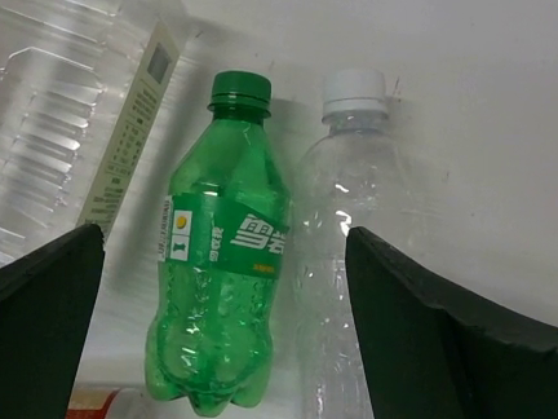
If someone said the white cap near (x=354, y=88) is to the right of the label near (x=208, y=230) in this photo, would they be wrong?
no

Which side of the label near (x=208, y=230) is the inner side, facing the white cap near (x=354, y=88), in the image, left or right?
right

